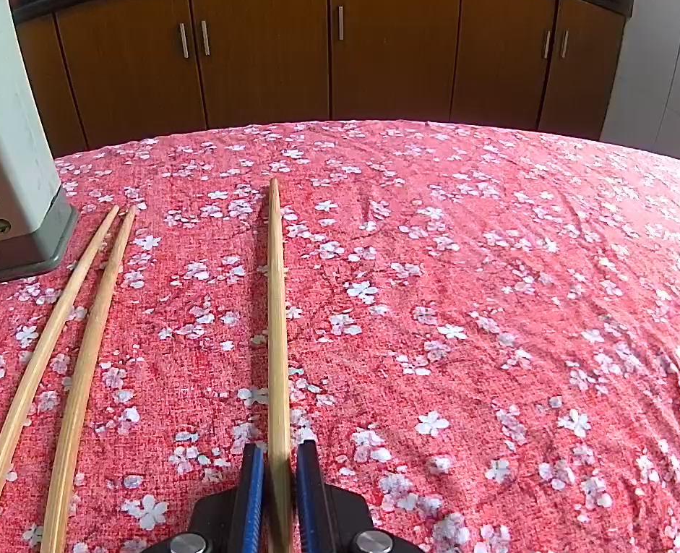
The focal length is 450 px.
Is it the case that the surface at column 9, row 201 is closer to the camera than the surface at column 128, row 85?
yes
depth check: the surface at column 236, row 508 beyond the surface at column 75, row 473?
no
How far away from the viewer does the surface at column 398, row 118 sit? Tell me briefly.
The surface at column 398, row 118 appears at a camera distance of 1396 mm.
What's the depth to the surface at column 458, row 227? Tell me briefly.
The surface at column 458, row 227 appears at a camera distance of 223 mm.
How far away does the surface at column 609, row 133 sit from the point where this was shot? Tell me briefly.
The surface at column 609, row 133 lies at roughly 1544 mm from the camera.
